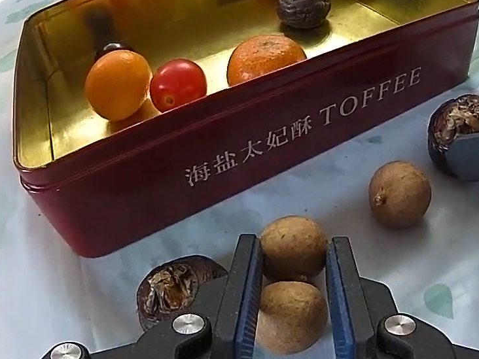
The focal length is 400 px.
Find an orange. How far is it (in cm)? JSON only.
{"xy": [258, 55], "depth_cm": 19.0}
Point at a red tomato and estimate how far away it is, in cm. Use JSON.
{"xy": [178, 82], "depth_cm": 19.1}
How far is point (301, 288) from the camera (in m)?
0.115
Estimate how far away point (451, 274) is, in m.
0.133
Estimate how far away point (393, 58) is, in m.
0.172
